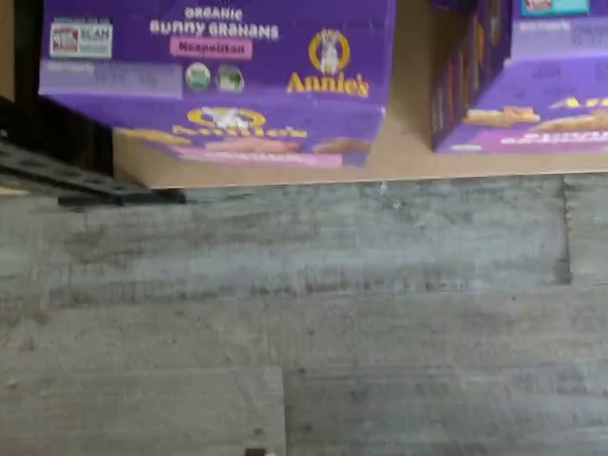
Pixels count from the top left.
Along the viewing direction, how far away is the spot at pixel (361,433) (cm)?
47.9
how far is the spot at pixel (98,376) from the spot at pixel (471,115) in real life
(in cm)
38.0
Estimate the camera's range to the spot at pixel (471,115). (in cm)
29.8
Guess how far the spot at pixel (275,399) is from the lens. (in cm)
48.5
